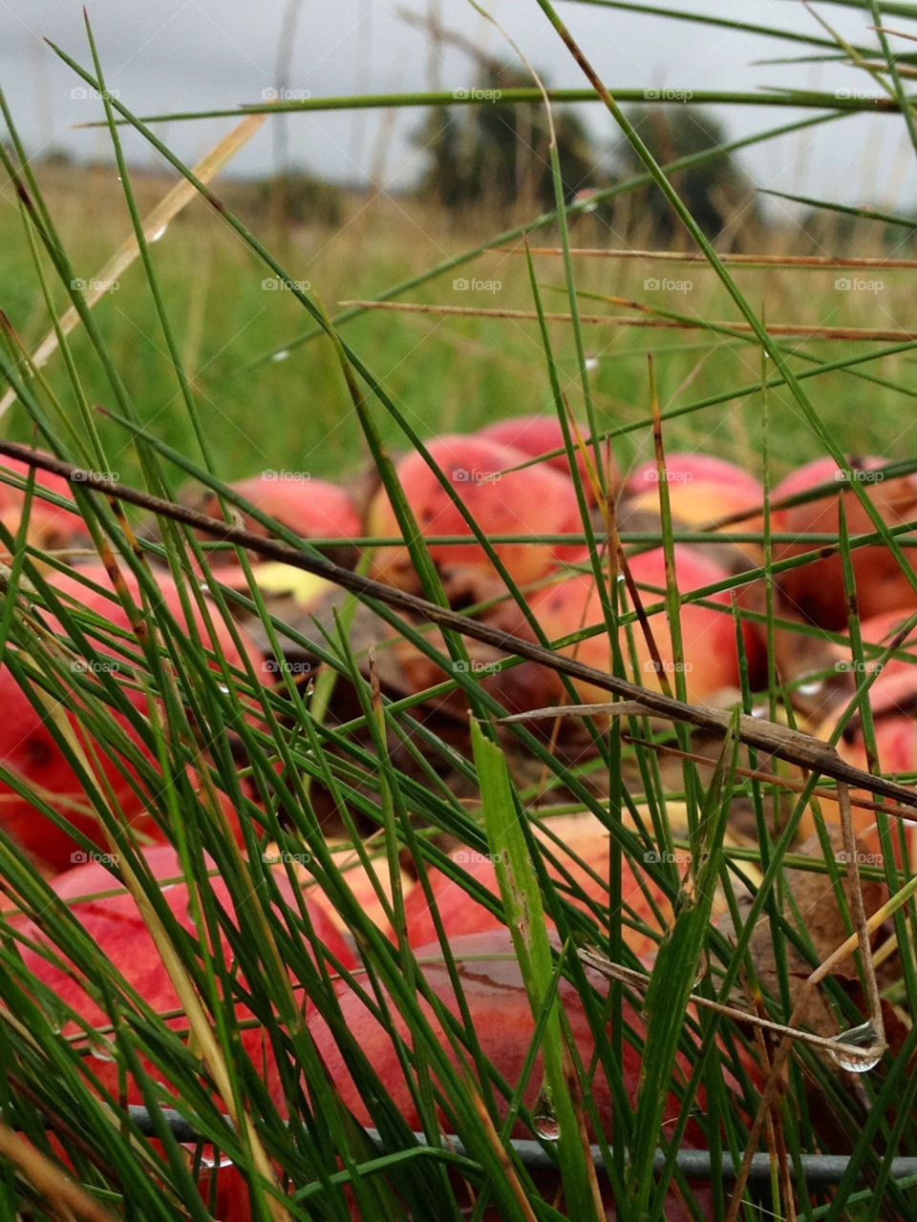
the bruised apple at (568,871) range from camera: 457 mm
